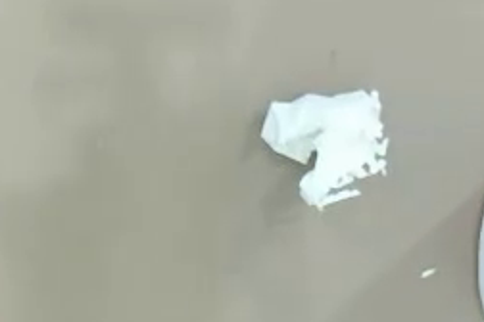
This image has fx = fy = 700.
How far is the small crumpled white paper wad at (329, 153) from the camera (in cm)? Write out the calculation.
Real size ~ 6.1 cm
Edges: (314, 94), (341, 200)
Apparent size = sqrt((341 - 314)**2 + (200 - 94)**2) = 109 px
Depth = focal length * real size / apparent size = 700 * 6.1 / 109 = 39.2 cm
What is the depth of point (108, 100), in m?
0.356
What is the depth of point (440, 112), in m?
0.385
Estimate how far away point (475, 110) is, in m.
0.388
